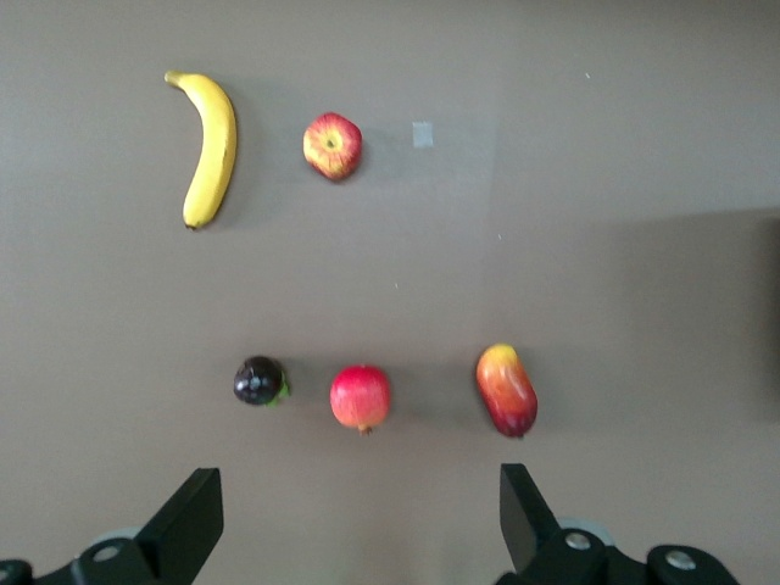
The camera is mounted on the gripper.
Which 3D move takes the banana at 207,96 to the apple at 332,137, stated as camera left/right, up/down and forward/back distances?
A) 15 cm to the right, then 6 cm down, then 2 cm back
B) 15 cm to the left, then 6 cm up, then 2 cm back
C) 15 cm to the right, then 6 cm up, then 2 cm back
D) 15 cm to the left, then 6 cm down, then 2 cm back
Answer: A
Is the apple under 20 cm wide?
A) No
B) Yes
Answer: B
